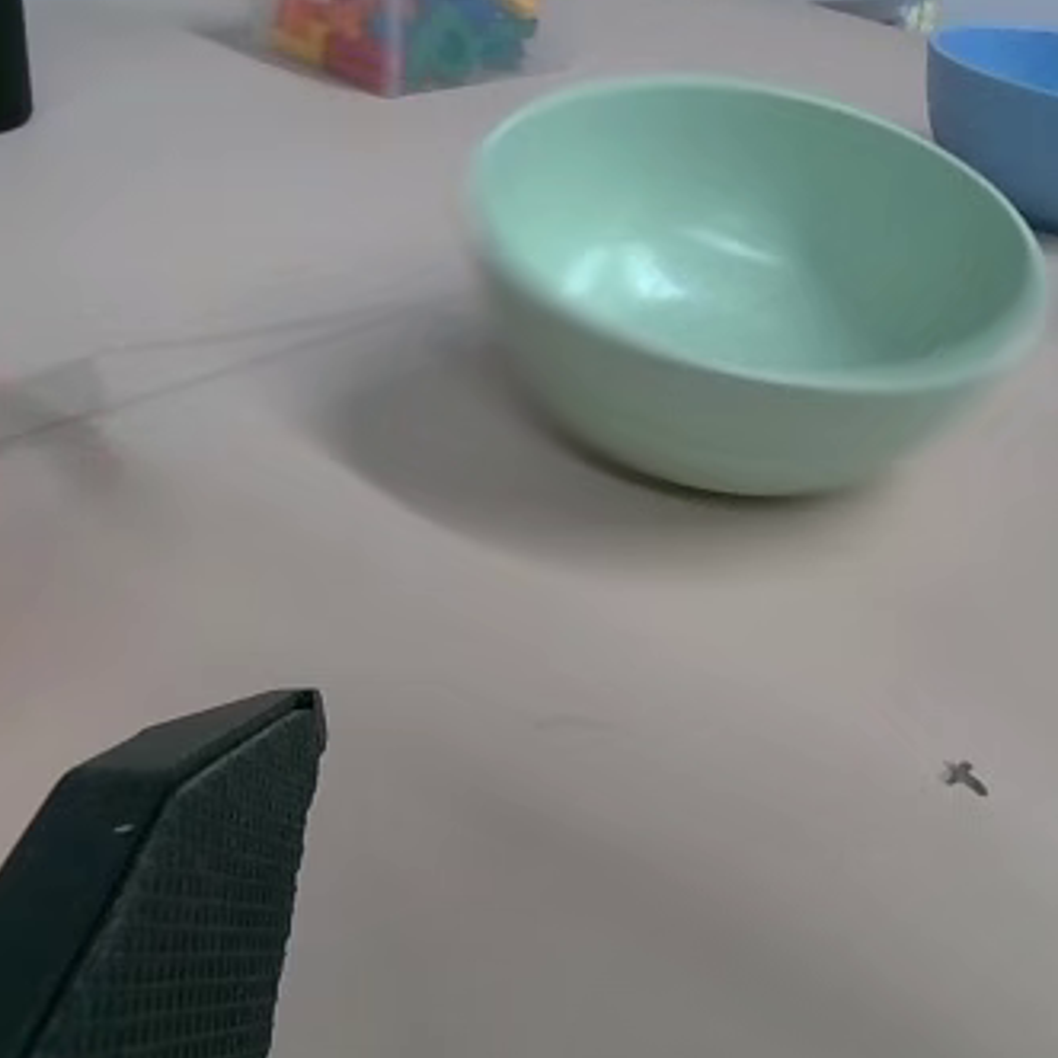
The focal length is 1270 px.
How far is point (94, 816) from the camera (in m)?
0.07
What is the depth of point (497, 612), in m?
0.25
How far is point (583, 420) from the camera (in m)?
0.28
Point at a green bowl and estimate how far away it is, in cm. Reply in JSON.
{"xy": [752, 286], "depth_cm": 35.5}
